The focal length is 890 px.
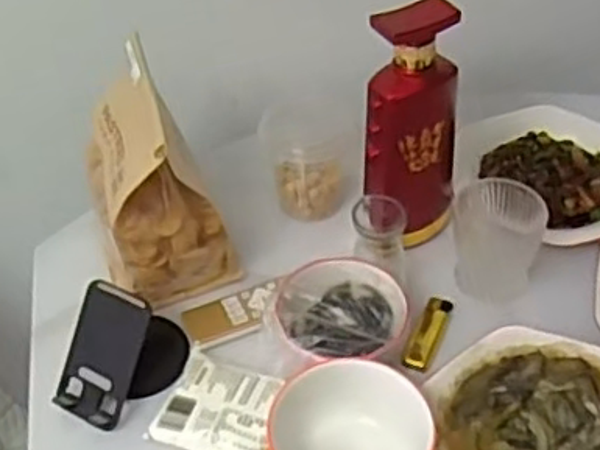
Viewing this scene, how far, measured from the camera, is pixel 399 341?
0.80 m

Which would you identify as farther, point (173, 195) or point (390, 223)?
point (390, 223)

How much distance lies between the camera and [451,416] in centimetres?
74.6

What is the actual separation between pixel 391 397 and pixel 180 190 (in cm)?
25.3

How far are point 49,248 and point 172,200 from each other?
217 mm

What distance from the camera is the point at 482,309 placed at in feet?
2.84

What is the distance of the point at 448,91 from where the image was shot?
82.3 centimetres

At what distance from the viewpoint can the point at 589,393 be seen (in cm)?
75.3

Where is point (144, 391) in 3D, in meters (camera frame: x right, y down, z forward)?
(-0.137, 0.145, 0.786)

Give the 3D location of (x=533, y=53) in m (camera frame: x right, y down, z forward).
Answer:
(0.434, -0.320, 1.655)

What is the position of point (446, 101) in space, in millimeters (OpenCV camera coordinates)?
(136, -116, 832)

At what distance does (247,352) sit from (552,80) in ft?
3.50

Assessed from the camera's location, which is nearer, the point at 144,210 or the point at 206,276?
the point at 144,210

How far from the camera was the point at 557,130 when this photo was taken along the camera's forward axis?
39.86 inches

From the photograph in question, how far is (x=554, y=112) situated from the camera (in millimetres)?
1007

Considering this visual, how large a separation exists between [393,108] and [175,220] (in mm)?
221

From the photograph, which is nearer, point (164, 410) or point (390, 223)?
point (164, 410)

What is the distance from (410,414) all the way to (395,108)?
0.880 ft

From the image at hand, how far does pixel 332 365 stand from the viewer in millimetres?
740

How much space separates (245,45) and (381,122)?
73.4 cm

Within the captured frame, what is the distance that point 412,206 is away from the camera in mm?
868
